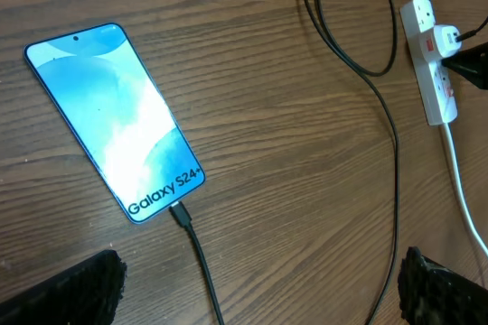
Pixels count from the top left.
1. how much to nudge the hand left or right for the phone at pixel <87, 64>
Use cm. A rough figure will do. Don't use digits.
left fourteen centimetres
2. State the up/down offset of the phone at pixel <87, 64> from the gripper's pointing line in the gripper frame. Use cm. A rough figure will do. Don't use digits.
up four centimetres
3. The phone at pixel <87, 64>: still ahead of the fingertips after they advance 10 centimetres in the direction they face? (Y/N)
Y
